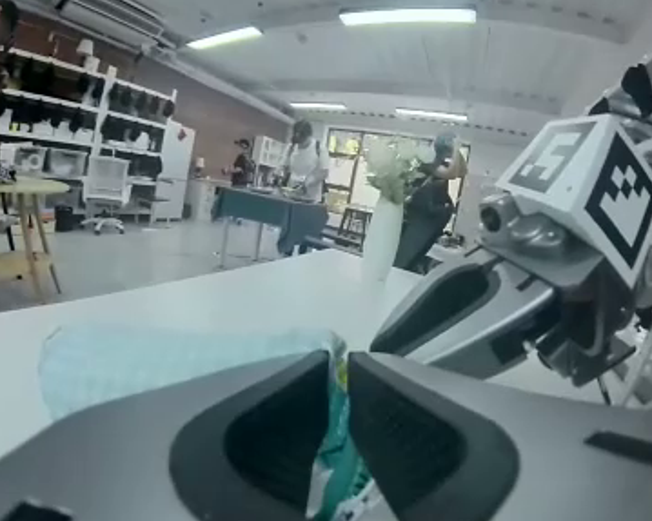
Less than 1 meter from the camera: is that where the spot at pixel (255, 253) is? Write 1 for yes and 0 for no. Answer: 0
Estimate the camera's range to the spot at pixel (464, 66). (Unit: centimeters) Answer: 282.7 centimeters
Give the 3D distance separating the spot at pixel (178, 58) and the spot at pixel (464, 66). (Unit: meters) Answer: 4.243 meters
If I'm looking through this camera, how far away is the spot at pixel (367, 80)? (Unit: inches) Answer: 156.1 inches
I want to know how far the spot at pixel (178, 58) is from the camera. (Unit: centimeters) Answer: 331.0 centimeters
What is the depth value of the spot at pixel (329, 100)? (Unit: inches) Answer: 178.2 inches
